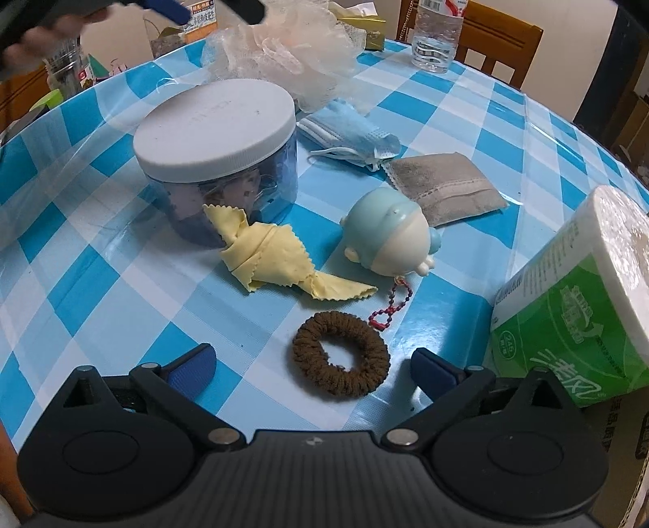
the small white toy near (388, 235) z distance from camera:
14.6 centimeters
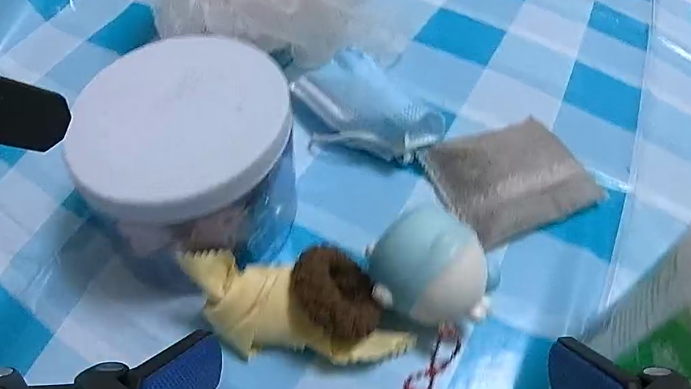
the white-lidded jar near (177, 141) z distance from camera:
18.0 centimeters
